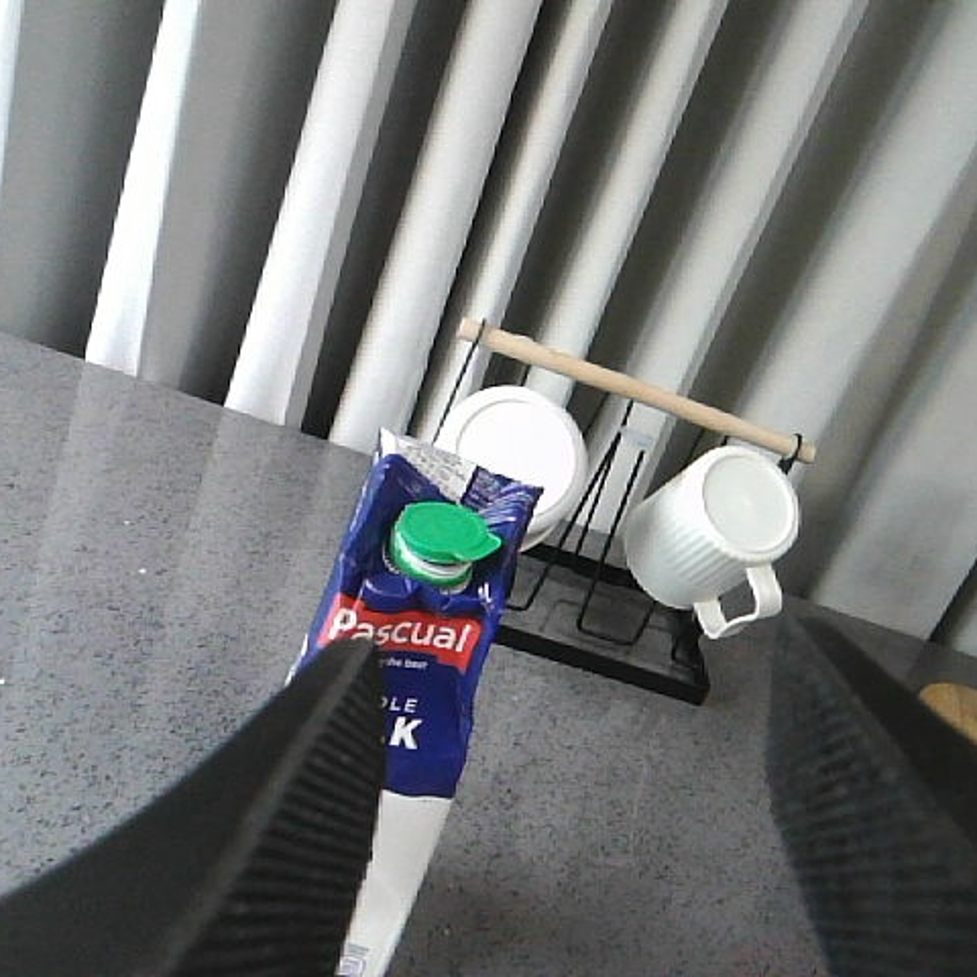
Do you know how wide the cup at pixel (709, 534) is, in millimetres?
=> Something like 117 mm.
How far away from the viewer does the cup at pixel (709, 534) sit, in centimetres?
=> About 58.5 cm.
